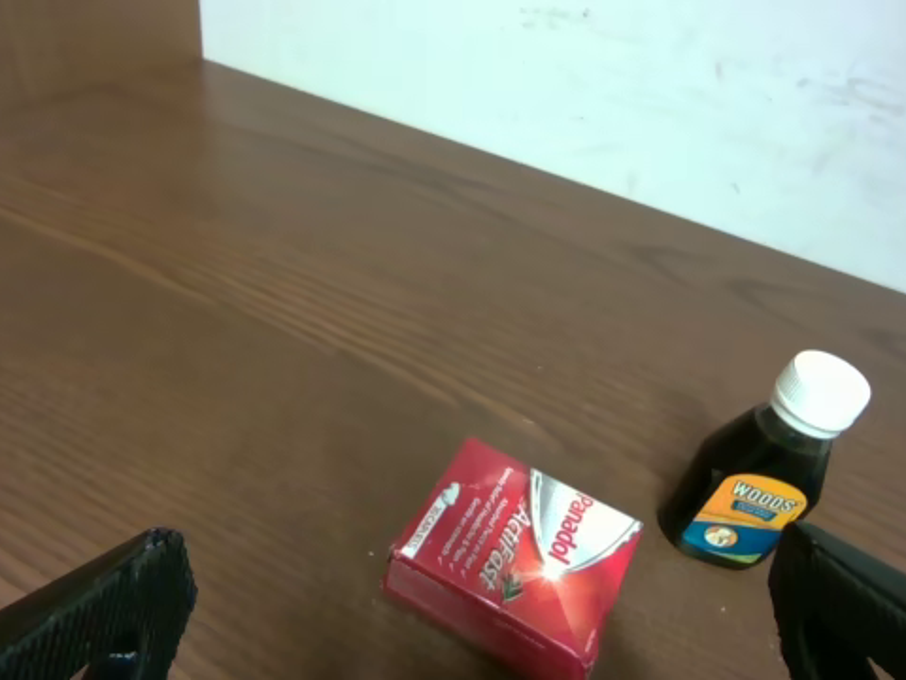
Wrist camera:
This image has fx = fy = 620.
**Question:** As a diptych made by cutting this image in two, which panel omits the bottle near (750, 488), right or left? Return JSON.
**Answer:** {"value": "left"}

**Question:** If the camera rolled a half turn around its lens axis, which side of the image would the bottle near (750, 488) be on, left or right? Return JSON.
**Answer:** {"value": "left"}

